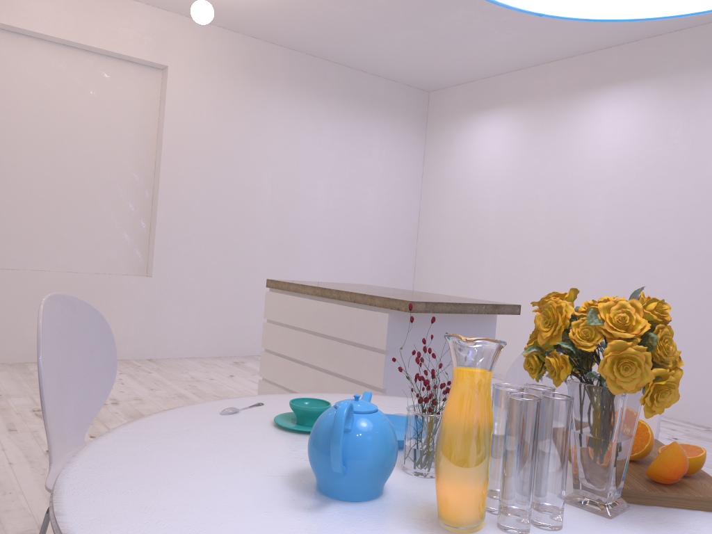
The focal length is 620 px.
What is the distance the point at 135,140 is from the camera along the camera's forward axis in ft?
17.0

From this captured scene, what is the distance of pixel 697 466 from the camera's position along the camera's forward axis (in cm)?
105

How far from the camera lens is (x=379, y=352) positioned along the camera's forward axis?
2.52 meters

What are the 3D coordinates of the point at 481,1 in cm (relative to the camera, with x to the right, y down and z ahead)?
(91, -193, 449)

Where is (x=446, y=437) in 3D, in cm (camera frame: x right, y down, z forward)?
(12, 22, 81)

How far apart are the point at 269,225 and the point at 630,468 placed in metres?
4.97

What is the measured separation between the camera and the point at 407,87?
6742 millimetres

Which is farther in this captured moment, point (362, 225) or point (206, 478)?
point (362, 225)

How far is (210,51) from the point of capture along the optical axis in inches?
212

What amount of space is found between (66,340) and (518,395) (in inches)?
46.7

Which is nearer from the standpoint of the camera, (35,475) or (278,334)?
(35,475)

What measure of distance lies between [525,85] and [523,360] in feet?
15.7

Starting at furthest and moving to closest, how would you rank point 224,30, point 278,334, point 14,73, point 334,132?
point 334,132 > point 224,30 > point 14,73 > point 278,334

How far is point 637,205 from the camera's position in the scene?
4.89 meters

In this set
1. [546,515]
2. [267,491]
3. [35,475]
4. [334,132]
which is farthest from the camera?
[334,132]

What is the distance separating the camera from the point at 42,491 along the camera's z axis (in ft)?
7.77

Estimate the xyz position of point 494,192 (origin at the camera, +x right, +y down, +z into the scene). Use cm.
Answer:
(136, -73, 609)

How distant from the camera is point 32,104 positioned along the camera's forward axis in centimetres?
472

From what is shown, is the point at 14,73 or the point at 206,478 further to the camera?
the point at 14,73

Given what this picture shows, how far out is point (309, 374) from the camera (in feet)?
9.53

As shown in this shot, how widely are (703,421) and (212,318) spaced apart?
3993mm

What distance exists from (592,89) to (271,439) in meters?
5.01

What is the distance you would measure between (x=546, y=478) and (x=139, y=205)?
4928 millimetres
